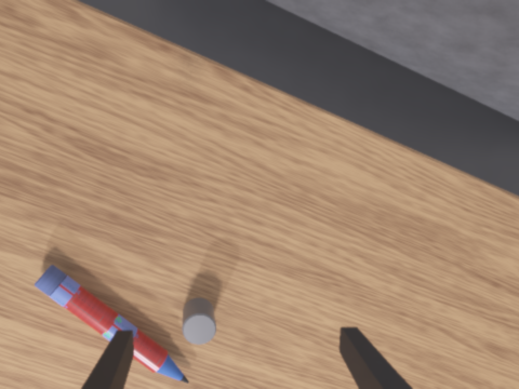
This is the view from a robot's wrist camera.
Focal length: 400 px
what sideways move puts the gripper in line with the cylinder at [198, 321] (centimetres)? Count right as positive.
-1.9
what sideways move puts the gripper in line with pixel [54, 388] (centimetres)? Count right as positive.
-12.7
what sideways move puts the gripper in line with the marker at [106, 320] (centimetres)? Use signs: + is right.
-8.2
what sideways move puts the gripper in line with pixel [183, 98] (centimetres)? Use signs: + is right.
-2.8
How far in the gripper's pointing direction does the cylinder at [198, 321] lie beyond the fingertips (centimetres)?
10.4
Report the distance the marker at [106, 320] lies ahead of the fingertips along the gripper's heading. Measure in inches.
4.3
